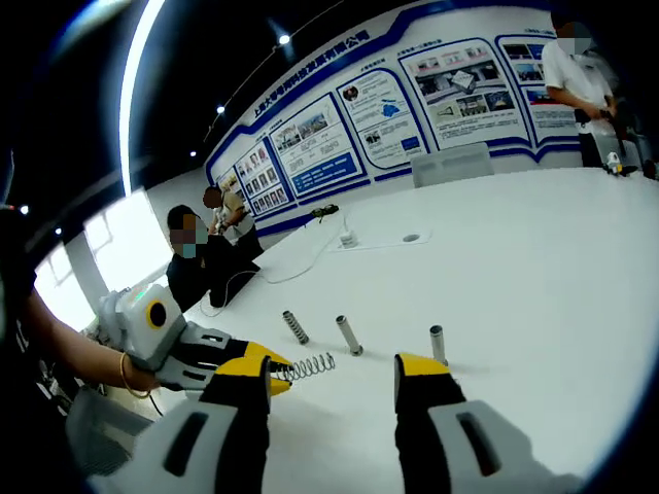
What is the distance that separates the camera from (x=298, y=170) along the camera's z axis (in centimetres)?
275.4

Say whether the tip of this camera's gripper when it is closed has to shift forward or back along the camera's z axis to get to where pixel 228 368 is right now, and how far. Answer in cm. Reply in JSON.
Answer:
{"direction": "back", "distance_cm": 4.7}

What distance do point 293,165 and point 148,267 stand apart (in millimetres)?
3420

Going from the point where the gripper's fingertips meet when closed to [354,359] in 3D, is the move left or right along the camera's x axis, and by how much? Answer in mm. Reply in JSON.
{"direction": "right", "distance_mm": 22}

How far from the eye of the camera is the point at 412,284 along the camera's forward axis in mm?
331

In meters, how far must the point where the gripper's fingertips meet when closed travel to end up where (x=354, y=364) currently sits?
0.129

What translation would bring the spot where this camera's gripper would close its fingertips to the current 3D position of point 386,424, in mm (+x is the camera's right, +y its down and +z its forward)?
(44, 92, 22)

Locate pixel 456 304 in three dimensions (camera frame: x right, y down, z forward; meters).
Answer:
(0.163, 0.065, 0.248)

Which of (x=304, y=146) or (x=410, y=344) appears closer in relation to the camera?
(x=410, y=344)

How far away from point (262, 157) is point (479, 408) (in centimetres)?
350.6

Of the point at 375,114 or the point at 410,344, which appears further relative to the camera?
the point at 375,114

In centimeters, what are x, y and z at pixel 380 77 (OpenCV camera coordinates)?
(46.5, -174.7, 156.5)

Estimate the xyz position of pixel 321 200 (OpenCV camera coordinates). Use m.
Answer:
(-0.152, -0.729, 2.815)

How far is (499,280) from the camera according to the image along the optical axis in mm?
239

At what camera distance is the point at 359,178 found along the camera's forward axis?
2.345 metres

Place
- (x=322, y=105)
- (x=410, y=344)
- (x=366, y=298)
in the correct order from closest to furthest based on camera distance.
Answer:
(x=410, y=344) < (x=366, y=298) < (x=322, y=105)

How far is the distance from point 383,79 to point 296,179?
1.770 meters

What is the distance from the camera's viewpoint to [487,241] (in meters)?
0.336

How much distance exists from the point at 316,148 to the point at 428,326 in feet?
8.547

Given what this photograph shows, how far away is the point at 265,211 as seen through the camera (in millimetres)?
3607

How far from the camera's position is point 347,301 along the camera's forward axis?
366 millimetres

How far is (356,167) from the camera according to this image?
2286 mm

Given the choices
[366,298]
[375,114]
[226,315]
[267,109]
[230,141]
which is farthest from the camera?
[230,141]

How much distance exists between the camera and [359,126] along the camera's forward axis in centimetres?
198.8

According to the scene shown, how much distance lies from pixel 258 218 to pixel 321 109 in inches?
92.70

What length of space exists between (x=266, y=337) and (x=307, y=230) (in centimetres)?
73.1

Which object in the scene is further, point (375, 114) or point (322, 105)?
point (322, 105)
